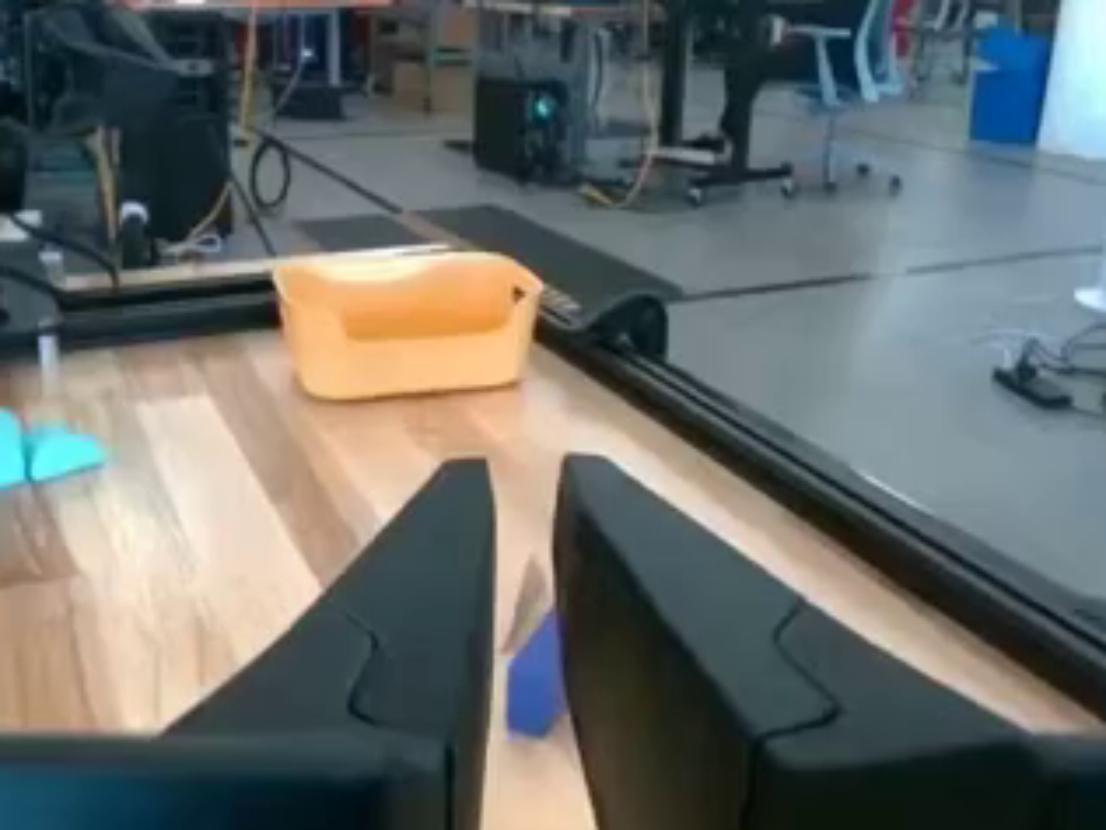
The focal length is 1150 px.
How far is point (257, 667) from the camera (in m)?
0.067
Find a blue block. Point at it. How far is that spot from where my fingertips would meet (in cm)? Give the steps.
Where the fingertips would meet: pixel (531, 511), depth ≈ 10.9 cm
Blue block: pixel (530, 681), depth ≈ 38.5 cm
Ahead = object depth − fingertip depth = 38.5 − 10.9 = 27.6 cm
Right of the fingertips ≈ 2.6 cm
Down from the fingertips ≈ 10.4 cm
Total distance = √(ahead² + right² + down²) = √(27.6² + 2.6² + 10.4²) = 29.6 cm
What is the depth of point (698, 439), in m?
0.613
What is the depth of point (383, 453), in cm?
60.2
